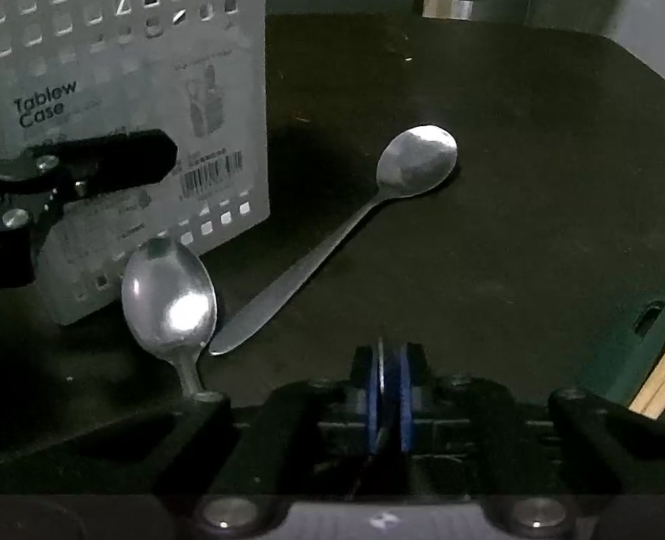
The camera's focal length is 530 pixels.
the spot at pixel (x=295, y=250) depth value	226 millimeters
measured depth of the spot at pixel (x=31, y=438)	155 millimeters
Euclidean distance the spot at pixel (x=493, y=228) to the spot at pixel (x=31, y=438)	213 millimeters
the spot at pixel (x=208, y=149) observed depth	191 millimeters
